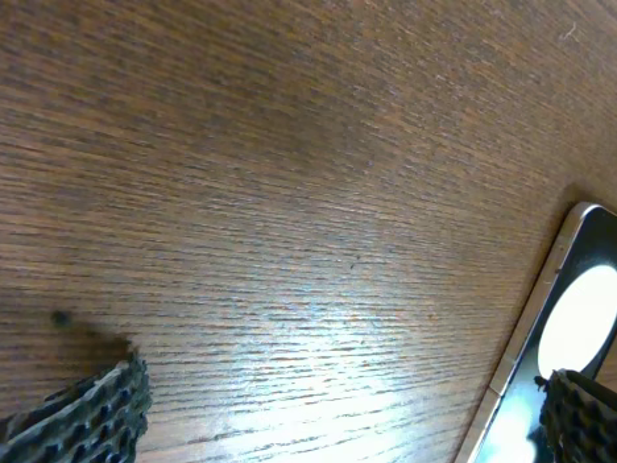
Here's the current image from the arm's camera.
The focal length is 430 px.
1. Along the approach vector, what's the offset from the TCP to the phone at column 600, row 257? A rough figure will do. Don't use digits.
three inches
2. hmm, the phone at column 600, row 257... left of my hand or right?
right
